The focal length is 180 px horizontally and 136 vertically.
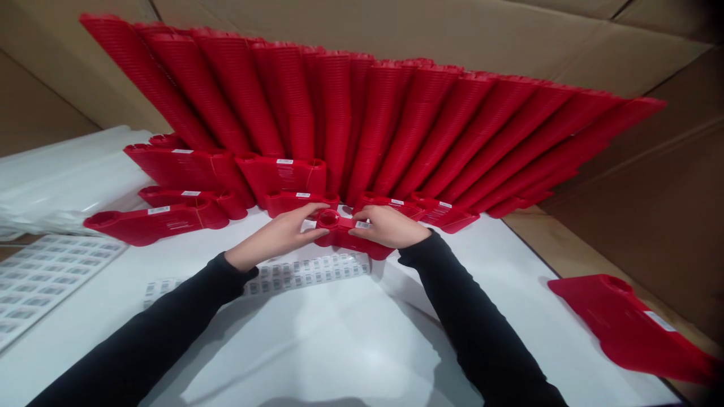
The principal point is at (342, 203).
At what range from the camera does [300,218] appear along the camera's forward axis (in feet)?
0.81

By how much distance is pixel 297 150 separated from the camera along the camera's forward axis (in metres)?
0.31

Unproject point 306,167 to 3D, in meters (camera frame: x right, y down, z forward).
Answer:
(-0.062, -0.081, 0.304)

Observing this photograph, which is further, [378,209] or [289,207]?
[289,207]

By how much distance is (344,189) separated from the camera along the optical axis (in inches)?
16.70

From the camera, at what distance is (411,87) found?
24.6cm

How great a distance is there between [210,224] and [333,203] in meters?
0.24

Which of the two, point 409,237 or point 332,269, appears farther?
point 332,269

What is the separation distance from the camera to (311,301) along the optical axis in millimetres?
274

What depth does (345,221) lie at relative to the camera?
0.29 meters

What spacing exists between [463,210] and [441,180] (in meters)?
0.09

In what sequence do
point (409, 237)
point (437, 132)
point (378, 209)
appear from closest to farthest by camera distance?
point (409, 237) < point (378, 209) < point (437, 132)

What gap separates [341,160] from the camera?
0.34 meters

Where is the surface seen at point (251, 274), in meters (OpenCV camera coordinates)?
(-0.113, 0.117, 0.219)

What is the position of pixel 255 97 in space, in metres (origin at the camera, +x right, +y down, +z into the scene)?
(-0.120, -0.192, 0.245)

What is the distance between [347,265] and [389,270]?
83mm

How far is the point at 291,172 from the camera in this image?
323mm

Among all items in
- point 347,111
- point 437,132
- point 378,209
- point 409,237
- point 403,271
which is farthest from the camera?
point 403,271

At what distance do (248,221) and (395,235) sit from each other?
0.31 metres

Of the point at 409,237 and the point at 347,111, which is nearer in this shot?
the point at 409,237

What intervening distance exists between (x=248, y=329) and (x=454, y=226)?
0.44 metres

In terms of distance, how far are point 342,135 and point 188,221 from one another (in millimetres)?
342

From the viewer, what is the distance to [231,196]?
33.7 centimetres
